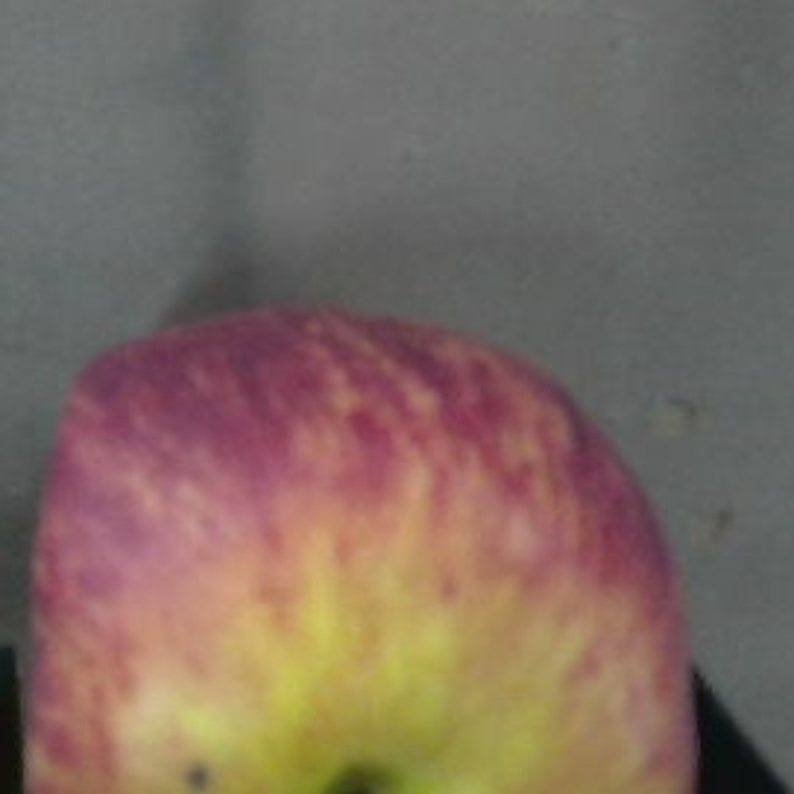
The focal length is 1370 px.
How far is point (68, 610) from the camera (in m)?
0.107
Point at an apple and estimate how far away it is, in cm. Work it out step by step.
Position in the image: (361, 728)
Edge pixels: (33, 643), (684, 643)
Apparent size = 684 - 33 = 651 px
Actual size ≈ 5.2 cm
Depth = focal length * actual size / apparent size = 1370 * 5.2 / 651 = 10.9 cm
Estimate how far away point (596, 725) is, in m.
0.102
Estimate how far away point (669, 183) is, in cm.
15.3
